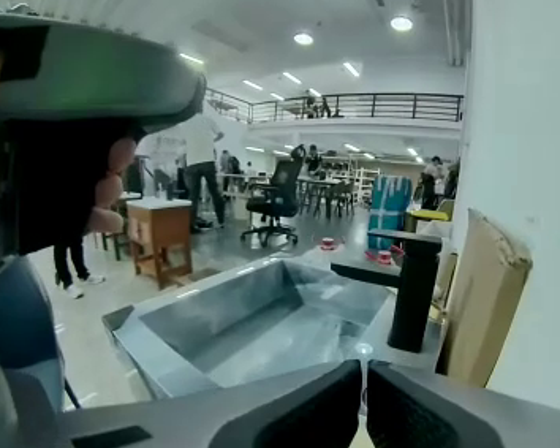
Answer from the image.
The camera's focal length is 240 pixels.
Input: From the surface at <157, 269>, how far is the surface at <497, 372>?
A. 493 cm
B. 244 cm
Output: B.
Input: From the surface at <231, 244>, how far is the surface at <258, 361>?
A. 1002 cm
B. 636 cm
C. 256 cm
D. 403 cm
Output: C.
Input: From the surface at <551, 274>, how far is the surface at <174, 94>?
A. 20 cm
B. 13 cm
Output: A.
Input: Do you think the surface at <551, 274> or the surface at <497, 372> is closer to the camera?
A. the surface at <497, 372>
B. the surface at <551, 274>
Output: B.
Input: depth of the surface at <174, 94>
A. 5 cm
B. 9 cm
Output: B.
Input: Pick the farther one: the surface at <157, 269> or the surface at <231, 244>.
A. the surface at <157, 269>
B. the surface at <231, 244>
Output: B.
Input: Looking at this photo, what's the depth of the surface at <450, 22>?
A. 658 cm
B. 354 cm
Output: B.
